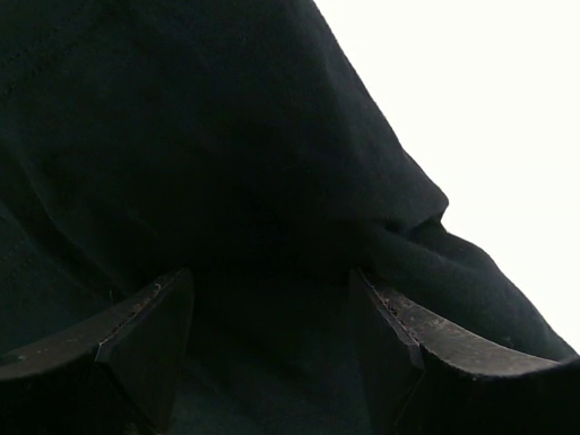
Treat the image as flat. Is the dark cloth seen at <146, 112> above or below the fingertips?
The dark cloth seen at <146, 112> appears above the fingertips in the image.

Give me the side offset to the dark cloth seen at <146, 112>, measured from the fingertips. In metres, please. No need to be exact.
About 0.04 m to the left, I think.

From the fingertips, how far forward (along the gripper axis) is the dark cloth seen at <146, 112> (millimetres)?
The dark cloth seen at <146, 112>: 28 mm.

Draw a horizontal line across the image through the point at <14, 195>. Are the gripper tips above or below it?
In the image, the gripper tips are below the point at <14, 195>.

